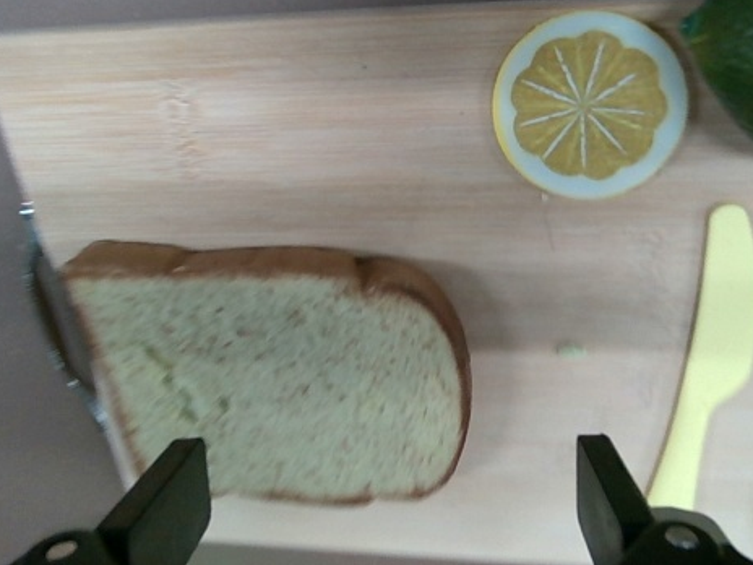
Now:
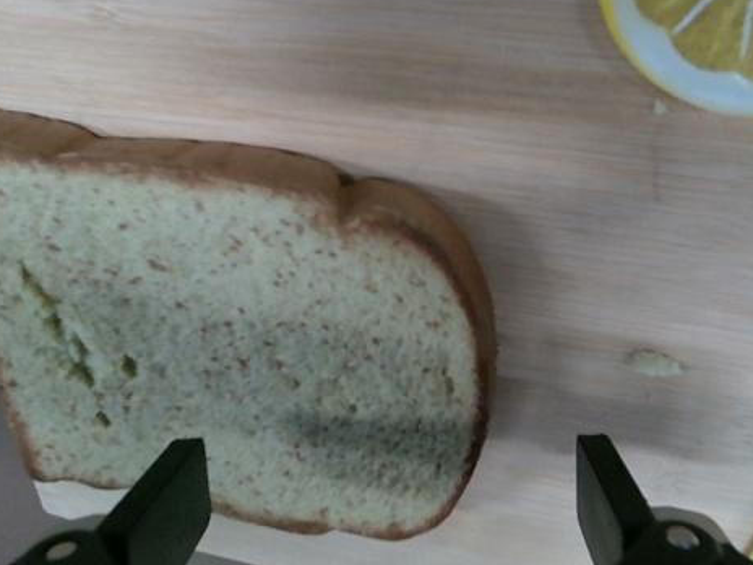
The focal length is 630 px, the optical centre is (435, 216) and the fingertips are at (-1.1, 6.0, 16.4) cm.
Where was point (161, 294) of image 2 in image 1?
[245, 352]
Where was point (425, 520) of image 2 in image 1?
[438, 479]
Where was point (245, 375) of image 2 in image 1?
[306, 398]
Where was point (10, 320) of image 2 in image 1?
[136, 384]
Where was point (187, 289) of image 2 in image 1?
[263, 346]
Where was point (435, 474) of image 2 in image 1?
[440, 446]
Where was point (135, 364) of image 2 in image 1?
[228, 402]
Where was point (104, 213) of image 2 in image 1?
[205, 303]
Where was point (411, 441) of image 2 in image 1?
[421, 425]
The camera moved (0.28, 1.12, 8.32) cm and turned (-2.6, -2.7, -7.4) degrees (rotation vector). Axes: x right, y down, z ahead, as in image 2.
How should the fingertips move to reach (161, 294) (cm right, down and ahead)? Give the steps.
Same point in image 1: (245, 352)
Lens distortion: small
With the camera's turn undone = (245, 352) rotated by (2.6, 2.7, 7.4) degrees = (265, 298)
Shift in x = 265 − 161 = 104 px
Pixels from centre = 265 − 435 = -170 px
Depth = (focal length × move right − pixels from centre × move ahead) / shift = (630 × 0.28 − (-170) × 8.32) / 104 = (176.4 − (-1414.4)) / 104 = 1590.8 / 104 = 15.3 cm
Right of the camera = (x − centre x) × depth / focal length = (161 − 435) × 15.3 / 630 = -6.7 cm
Down from the camera = (y − centre y) × depth / focal length = (294 − 216) × 15.3 / 630 = 1.9 cm
From the fingertips = (right, down, depth) − fingertips = (-6.7, 1.9, 15.3) − (-1.1, 6.0, 16.4) = (-5.6, -4.1, -1.1) cm
Between the fingers? no
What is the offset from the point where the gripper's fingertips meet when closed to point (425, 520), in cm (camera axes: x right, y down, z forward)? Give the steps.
Same point in image 1: (438, 479)
Lens distortion: small
With the camera's turn undone = (438, 479) rotated by (2.6, 2.7, 7.4) degrees = (436, 446)
Shift in y = 446 − 520 = -74 px
Pixels from centre = 446 − 216 = 230 px
Depth = (focal length × move down − pixels from centre × move ahead) / shift = (630 × 1.12 − 230 × 8.32) / (-74) = (705.6 − 1913.6) / (-74) = -1208 / (-74) = 16.3 cm
Right of the camera = (x − centre x) × depth / focal length = (425 − 435) × 16.3 / 630 = -0.3 cm
Down from the camera = (y − centre y) × depth / focal length = (520 − 216) × 16.3 / 630 = 7.9 cm
From the fingertips = (right, down, depth) − fingertips = (-0.3, 7.9, 16.3) − (-1.1, 6.0, 16.4) = (0.8, 1.9, -0.1) cm
Between the fingers? no
